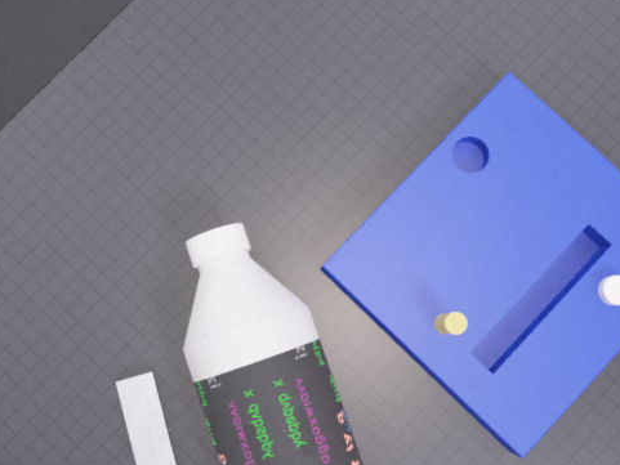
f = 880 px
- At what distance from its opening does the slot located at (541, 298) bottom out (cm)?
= 1.7
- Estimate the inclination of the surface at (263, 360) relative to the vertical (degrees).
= 83
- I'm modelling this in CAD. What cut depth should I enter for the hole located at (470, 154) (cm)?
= 1.3
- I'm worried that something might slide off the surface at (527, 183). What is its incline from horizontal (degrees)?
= 0
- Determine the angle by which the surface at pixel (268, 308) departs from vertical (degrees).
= 49
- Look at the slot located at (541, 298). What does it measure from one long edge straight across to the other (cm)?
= 1.5
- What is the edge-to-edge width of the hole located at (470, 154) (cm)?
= 1.9
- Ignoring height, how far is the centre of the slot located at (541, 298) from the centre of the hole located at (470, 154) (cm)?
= 8.1
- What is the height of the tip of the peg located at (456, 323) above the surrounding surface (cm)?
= 2.9
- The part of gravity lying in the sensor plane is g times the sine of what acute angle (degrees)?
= 7
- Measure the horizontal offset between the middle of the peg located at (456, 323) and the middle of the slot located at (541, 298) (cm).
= 5.1
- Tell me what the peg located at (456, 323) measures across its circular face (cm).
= 1.0
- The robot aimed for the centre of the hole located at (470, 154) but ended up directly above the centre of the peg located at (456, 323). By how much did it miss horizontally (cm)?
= 8.8
